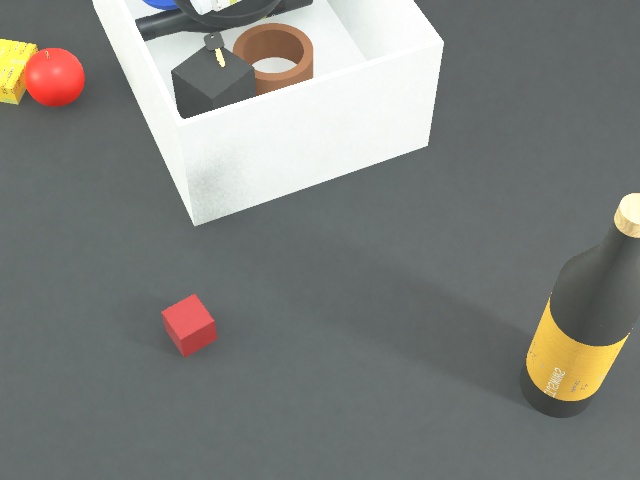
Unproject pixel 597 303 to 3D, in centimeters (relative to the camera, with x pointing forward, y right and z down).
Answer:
(79.9, 23.2, 5.3)

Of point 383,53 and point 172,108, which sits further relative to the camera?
point 383,53

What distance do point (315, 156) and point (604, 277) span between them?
403 mm

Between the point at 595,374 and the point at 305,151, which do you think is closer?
the point at 595,374

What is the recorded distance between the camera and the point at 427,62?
103.9 centimetres

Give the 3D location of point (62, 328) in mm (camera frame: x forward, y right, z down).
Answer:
(1014, -273, 94)

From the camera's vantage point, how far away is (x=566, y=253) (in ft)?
3.529

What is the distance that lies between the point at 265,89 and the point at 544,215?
366 mm

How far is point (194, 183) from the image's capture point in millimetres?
1032

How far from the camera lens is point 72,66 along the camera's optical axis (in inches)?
45.54

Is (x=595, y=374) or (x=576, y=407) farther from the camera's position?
(x=576, y=407)

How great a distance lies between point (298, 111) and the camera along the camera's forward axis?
1.012 meters

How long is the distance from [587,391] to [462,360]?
0.136m

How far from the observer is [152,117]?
1.114 m

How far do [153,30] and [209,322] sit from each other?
1.435 ft

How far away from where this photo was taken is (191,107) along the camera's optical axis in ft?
3.756

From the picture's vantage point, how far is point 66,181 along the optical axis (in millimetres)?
1127

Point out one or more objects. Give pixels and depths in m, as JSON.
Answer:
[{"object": "key", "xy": [215, 45], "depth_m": 1.128}, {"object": "cube", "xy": [189, 325], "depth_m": 0.972}]
